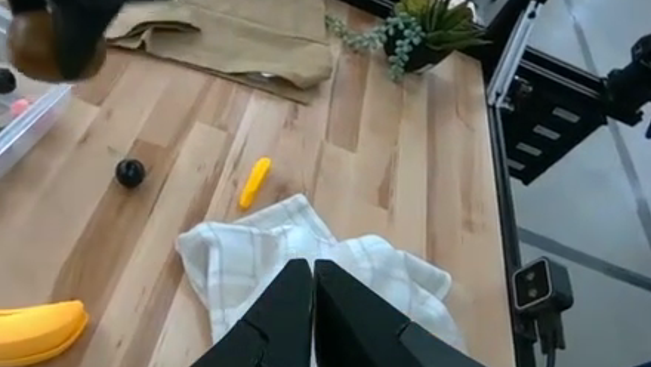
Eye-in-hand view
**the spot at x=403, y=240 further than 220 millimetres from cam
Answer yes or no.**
yes

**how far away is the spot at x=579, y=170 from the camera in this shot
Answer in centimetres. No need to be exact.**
238 centimetres

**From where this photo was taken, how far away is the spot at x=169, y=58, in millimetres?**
521 millimetres

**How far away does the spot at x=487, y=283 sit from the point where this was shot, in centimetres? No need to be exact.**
50 centimetres

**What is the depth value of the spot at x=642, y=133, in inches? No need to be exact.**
113 inches

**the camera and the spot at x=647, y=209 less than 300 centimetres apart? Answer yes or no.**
yes

